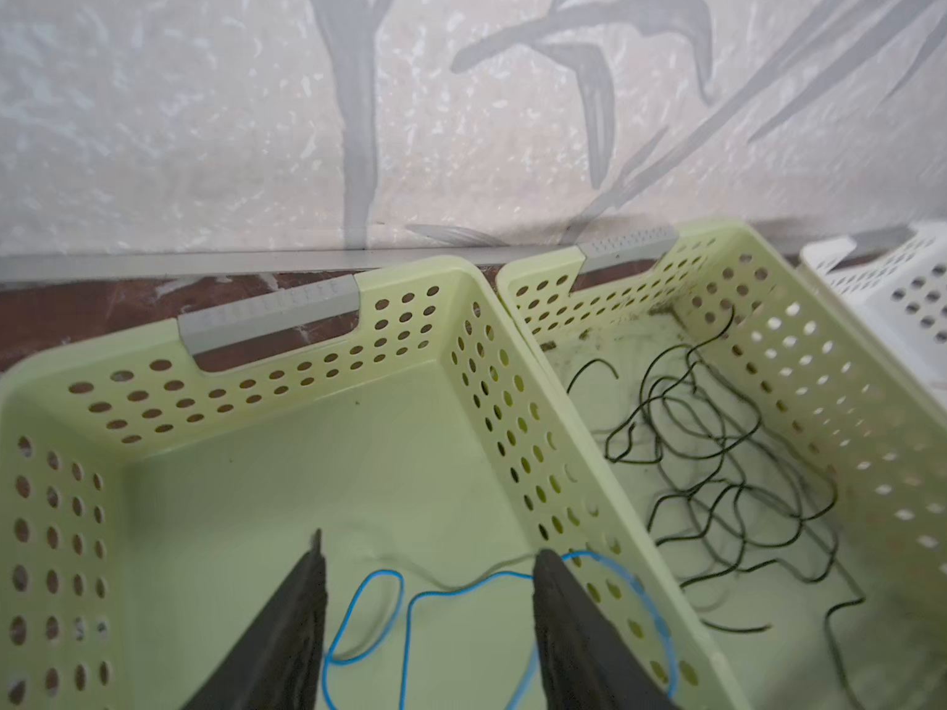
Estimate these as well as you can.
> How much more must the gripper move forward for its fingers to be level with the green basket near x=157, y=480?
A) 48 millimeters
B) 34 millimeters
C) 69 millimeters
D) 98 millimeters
D
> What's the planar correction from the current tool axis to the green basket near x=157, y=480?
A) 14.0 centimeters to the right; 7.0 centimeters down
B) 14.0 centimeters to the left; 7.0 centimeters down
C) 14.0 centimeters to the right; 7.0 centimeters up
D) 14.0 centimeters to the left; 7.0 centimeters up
B
